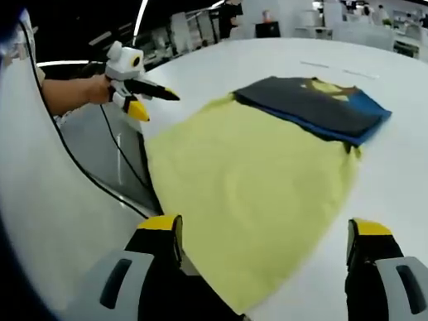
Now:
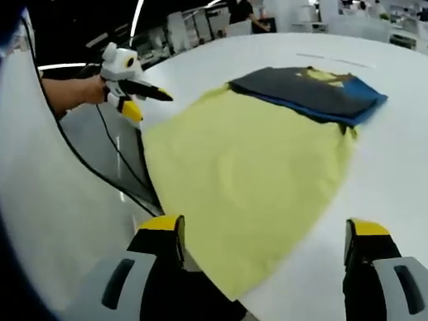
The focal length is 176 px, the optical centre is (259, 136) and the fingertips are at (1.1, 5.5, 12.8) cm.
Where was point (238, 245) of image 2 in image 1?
[244, 261]
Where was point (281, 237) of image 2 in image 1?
[285, 253]
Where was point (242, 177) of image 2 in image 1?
[247, 193]
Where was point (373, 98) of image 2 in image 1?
[378, 115]
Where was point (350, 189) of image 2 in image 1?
[353, 208]
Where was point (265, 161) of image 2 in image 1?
[270, 179]
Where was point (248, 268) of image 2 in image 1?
[253, 283]
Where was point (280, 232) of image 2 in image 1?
[284, 250]
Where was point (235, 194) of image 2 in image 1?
[240, 209]
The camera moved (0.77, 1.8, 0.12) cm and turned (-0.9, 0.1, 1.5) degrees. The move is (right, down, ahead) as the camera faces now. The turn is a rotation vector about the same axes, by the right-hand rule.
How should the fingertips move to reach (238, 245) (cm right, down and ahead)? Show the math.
In image 1: (244, 261)
Lens distortion: too large to triangulate
Estimated depth ≈ 13.4 cm
Right of the camera ≈ -1.8 cm
Down from the camera ≈ 9.7 cm
Offset = (right, down, depth) - fingertips = (-1.8, 9.7, 13.4) - (1.1, 5.5, 12.8) = (-2.9, 4.2, 0.6) cm
Is that point where the fingertips would close? no
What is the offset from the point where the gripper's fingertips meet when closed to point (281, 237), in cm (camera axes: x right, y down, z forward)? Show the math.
In image 1: (285, 253)
Lens distortion: too large to triangulate
Estimated depth ≈ 13.3 cm
Right of the camera ≈ 1.9 cm
Down from the camera ≈ 8.7 cm
Offset = (right, down, depth) - fingertips = (1.9, 8.7, 13.3) - (1.1, 5.5, 12.8) = (0.8, 3.2, 0.5) cm
Is that point where the fingertips would close? no
